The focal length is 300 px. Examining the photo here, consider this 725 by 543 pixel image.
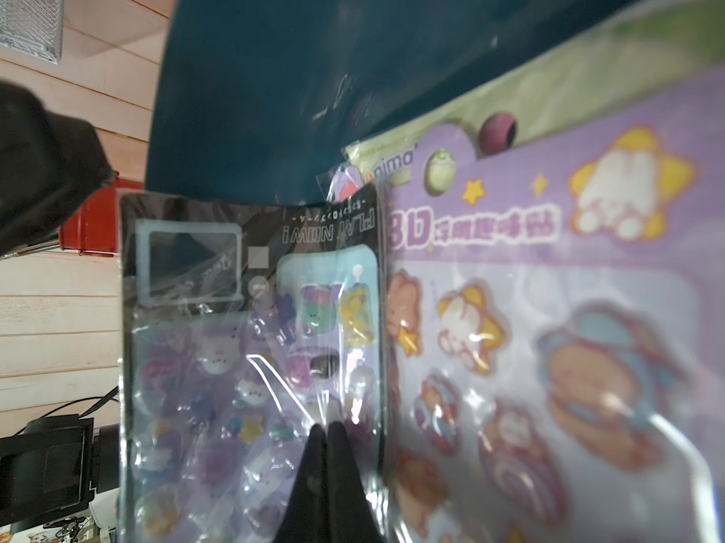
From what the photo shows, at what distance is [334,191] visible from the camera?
122mm

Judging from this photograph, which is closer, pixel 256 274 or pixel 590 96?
pixel 590 96

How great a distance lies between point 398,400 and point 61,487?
352mm

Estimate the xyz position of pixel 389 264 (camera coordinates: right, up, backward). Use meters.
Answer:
(0.008, 0.002, -0.097)

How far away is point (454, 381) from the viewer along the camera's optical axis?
84mm

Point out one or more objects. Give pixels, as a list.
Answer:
- black-edged sheet (194, 329)

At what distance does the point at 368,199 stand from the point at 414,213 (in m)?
0.021

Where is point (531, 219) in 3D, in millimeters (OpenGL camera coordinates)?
(33, 10, -64)

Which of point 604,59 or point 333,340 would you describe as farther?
point 333,340

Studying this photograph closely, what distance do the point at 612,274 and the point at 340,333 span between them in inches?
3.12

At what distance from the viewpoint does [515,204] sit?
0.066 metres

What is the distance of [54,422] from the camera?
26.8 centimetres

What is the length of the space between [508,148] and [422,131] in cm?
2.4

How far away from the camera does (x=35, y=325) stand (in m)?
0.465

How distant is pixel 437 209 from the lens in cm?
8.1

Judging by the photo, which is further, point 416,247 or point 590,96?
point 416,247

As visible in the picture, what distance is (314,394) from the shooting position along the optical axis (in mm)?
116

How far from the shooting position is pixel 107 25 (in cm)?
38.4
